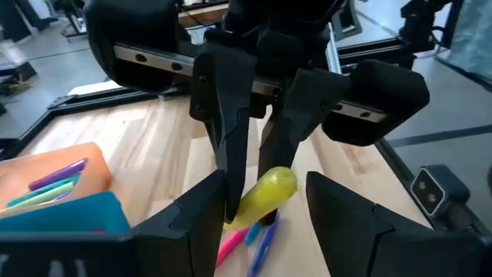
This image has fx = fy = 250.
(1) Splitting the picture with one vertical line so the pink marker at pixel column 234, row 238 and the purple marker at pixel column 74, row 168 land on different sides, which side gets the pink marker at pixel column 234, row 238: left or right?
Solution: Right.
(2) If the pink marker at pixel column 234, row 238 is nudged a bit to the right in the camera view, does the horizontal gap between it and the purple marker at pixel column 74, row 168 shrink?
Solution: No.
